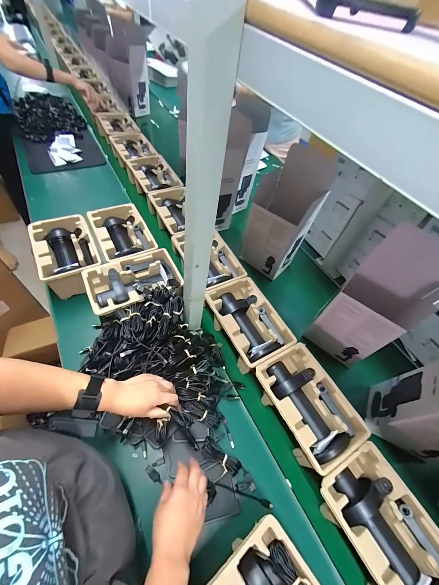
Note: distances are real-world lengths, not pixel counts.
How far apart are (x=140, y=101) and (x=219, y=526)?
1.899 m

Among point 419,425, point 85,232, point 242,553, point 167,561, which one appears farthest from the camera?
point 85,232

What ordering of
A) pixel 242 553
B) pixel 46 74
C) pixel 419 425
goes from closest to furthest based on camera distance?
pixel 242 553
pixel 419 425
pixel 46 74

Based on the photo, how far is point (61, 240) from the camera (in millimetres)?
700

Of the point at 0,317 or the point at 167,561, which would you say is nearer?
the point at 167,561

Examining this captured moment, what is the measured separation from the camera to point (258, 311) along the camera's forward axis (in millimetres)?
649

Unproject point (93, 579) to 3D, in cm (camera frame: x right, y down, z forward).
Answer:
(-14.0, 31.8, 27.3)

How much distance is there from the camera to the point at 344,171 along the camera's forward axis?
72.5 cm

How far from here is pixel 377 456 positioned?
47.4 centimetres

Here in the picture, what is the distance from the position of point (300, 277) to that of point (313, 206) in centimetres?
37.2

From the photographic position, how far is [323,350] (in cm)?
71.6

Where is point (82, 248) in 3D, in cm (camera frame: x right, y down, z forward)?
(-38.5, -12.3, 69.4)

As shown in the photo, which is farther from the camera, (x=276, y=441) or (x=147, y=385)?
(x=276, y=441)

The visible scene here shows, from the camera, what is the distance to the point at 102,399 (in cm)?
41.8

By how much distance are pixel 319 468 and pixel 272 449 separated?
0.492 ft

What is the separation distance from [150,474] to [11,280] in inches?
43.16

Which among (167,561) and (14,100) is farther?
(14,100)

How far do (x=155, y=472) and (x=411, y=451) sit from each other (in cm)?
58.5

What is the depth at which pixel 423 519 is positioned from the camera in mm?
436

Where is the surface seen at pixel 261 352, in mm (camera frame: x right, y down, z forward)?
(98, 141, 574)

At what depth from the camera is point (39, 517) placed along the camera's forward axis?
0.203 meters

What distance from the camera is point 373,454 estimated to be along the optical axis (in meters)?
0.478

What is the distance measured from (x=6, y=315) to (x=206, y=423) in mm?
1133
